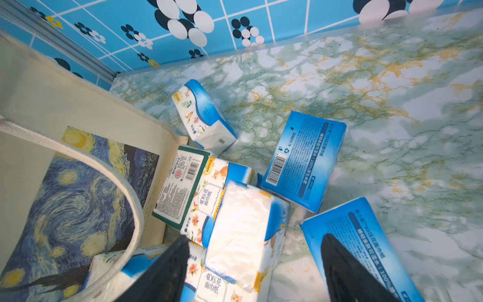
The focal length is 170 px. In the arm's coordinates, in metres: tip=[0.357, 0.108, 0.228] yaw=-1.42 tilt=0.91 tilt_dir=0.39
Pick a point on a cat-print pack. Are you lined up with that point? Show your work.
Cat-print pack: at (220, 171)
Where the gripper would land if it went straight down: (290, 233)
Error right in the picture: about -0.102 m
Error up in the picture: about 0.089 m
Picture right, in the arm's axes = (cos(yaw), sin(yaw)) = (cos(-1.42), sin(-1.42)) = (0.150, -0.989)
Picture up, in the arm's axes = (-sin(yaw), cos(yaw)) = (0.989, 0.150)
Move = error right * picture right + error up * picture up = -0.102 * (0.150, -0.989) + 0.089 * (0.989, 0.150) = (0.073, 0.114) m
Goal = tip + move = (0.357, 0.108) + (0.073, 0.114) = (0.430, 0.222) m
Distance to move = sqrt(0.073^2 + 0.114^2) = 0.135 m
Lined up (within 0.02 m)? 0.135 >= 0.02, so no
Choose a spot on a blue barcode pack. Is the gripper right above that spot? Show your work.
Blue barcode pack: at (297, 175)
Where the gripper would land if it went straight down: (290, 233)
Error right in the picture: about 0.024 m
Error up in the picture: about 0.073 m
Picture right, in the arm's axes = (cos(yaw), sin(yaw)) = (cos(-1.42), sin(-1.42)) = (0.150, -0.989)
Picture up, in the arm's axes = (-sin(yaw), cos(yaw)) = (0.989, 0.150)
Move = error right * picture right + error up * picture up = 0.024 * (0.150, -0.989) + 0.073 * (0.989, 0.150) = (0.076, -0.013) m
Goal = tip + move = (0.357, 0.108) + (0.076, -0.013) = (0.433, 0.095) m
Distance to move = sqrt(0.076^2 + (-0.013)^2) = 0.077 m
Lined up (within 0.02 m)? 0.077 >= 0.02, so no
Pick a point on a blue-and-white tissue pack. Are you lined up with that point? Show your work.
Blue-and-white tissue pack: at (212, 133)
Where the gripper would land if it went straight down: (290, 233)
Error right in the picture: about -0.125 m
Error up in the picture: about 0.161 m
Picture right, in the arm's axes = (cos(yaw), sin(yaw)) = (cos(-1.42), sin(-1.42)) = (0.150, -0.989)
Picture up, in the arm's axes = (-sin(yaw), cos(yaw)) = (0.989, 0.150)
Move = error right * picture right + error up * picture up = -0.125 * (0.150, -0.989) + 0.161 * (0.989, 0.150) = (0.140, 0.148) m
Goal = tip + move = (0.357, 0.108) + (0.140, 0.148) = (0.497, 0.256) m
Distance to move = sqrt(0.140^2 + 0.148^2) = 0.204 m
Lined up (within 0.02 m)? 0.204 >= 0.02, so no
